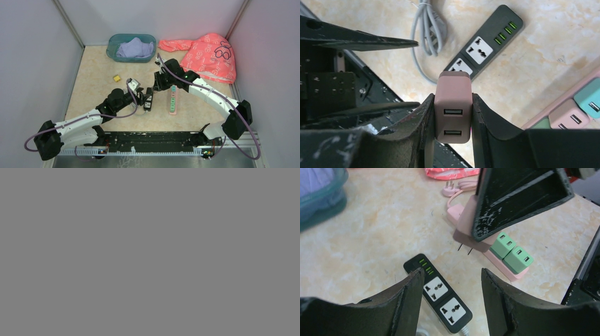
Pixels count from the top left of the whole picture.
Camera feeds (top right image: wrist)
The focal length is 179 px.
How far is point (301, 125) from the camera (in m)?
0.131
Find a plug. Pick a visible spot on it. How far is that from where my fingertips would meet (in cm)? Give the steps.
Where the fingertips would meet: at (455, 95), depth ≈ 14.9 cm
Plug: at (452, 111), depth ≈ 12.1 cm
Forward = object depth - fingertip depth = 12.1 - 14.9 = -2.8 cm
Right of the fingertips ≈ -0.1 cm
Down from the fingertips ≈ 0.7 cm
Total distance = √(forward² + right² + down²) = √((-2.8)² + (-0.1)² + 0.7²) = 2.9 cm
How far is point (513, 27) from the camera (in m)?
0.266
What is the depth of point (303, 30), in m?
0.129
